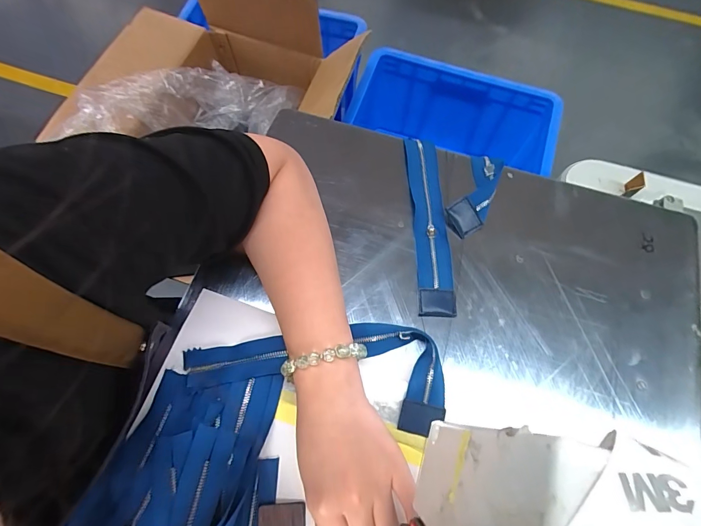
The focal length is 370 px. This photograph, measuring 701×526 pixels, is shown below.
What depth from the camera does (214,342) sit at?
0.330m

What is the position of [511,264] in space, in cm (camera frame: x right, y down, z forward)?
(15.5, 0.1, 35.8)

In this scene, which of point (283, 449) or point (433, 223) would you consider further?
point (433, 223)

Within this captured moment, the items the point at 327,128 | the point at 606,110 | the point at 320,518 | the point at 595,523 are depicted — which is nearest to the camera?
the point at 595,523

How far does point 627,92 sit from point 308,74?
64.75 inches

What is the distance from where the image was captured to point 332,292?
0.999ft

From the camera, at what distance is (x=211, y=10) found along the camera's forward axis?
2.387 ft

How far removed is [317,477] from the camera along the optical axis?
24.5 cm

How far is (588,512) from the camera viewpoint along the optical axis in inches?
2.92

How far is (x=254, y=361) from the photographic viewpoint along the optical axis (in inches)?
12.65

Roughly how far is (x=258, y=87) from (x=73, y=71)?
0.311 m

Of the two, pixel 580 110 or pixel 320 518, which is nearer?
pixel 320 518

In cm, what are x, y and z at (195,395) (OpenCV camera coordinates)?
(-12.9, 11.0, 31.0)

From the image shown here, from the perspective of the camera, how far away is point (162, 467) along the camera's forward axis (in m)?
0.278

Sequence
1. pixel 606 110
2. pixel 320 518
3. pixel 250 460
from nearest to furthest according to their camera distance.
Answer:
pixel 320 518 < pixel 250 460 < pixel 606 110

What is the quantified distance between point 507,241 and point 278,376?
0.811 ft

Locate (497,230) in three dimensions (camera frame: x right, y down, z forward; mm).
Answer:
(144, -32, 367)

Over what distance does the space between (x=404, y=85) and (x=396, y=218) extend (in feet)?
1.468

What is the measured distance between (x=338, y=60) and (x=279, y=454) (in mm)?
615

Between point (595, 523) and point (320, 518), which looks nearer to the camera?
point (595, 523)

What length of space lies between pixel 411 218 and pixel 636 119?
1.859m

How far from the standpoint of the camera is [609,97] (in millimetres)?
1673

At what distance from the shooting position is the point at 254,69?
76.5 centimetres
